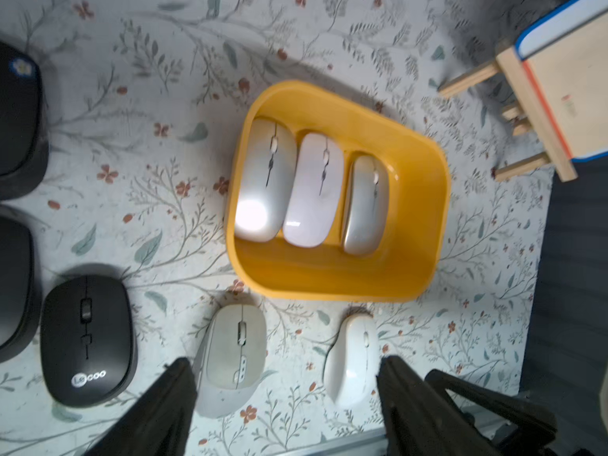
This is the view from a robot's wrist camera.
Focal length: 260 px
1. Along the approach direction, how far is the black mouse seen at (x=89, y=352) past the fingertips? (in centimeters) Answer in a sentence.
Measured along the approach axis, the fingertips are short of the black mouse seen at (x=89, y=352) by 6.8 centimeters.
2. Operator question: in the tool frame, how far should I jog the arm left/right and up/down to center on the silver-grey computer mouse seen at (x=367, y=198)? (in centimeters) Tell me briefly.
The gripper should go 9.2 centimeters right and 2.3 centimeters down.
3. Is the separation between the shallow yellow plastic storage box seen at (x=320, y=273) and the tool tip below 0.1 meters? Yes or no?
No
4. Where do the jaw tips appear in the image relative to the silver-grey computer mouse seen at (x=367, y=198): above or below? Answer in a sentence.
The jaw tips appear below the silver-grey computer mouse seen at (x=367, y=198) in the image.
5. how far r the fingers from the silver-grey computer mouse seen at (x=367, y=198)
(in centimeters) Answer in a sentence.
The gap between the jaw tips and the silver-grey computer mouse seen at (x=367, y=198) is about 22.8 centimeters.
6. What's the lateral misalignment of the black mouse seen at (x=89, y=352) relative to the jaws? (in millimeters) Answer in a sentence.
The side-to-side move that centers the gripper on the black mouse seen at (x=89, y=352) is 140 millimeters left.
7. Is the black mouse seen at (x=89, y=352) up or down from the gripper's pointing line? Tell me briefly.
Go down.
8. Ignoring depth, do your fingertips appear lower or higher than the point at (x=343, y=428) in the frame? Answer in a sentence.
In the frame, the fingertips appear higher than the point at (x=343, y=428).
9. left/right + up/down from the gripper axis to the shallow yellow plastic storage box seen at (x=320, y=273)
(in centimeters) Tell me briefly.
Shift 3.9 centimeters right and 8.6 centimeters down.
